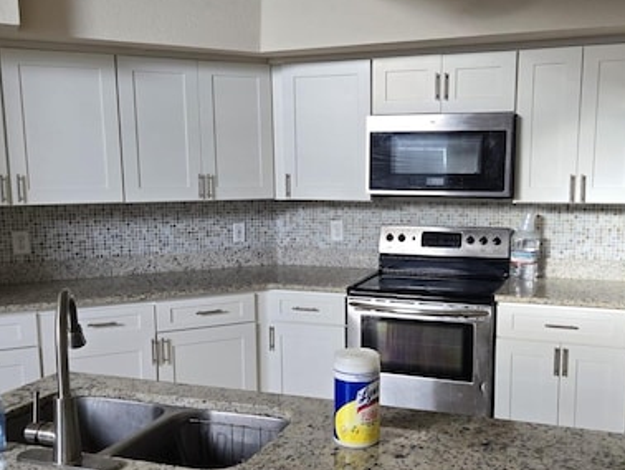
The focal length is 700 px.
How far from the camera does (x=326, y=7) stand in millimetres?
3432

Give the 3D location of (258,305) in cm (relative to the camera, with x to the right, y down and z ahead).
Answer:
(-28, 37, 367)

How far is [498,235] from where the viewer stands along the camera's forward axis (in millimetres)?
3649

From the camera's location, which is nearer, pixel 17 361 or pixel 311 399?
pixel 311 399

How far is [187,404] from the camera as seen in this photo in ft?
5.93

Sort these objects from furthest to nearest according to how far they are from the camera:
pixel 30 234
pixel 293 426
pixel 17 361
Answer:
pixel 30 234 → pixel 17 361 → pixel 293 426

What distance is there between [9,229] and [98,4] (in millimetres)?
1267

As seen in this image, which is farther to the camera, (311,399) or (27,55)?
(27,55)

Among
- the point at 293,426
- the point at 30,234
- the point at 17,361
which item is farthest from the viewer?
the point at 30,234

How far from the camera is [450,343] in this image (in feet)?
10.6

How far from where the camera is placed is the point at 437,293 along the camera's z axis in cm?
325

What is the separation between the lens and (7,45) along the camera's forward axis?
11.0 ft

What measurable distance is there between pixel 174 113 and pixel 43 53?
642mm

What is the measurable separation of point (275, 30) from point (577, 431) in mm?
2593

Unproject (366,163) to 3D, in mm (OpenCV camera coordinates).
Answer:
(280, -367, 3640)

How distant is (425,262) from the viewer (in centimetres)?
382

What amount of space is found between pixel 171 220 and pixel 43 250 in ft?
2.24

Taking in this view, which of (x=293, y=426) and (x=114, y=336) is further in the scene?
(x=114, y=336)

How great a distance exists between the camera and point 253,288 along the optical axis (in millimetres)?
3631

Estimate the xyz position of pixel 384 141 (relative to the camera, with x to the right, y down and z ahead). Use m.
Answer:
(0.36, -0.47, 3.55)

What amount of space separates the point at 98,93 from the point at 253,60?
81 centimetres

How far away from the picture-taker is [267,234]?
4.25m

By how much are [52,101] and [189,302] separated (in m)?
1.14
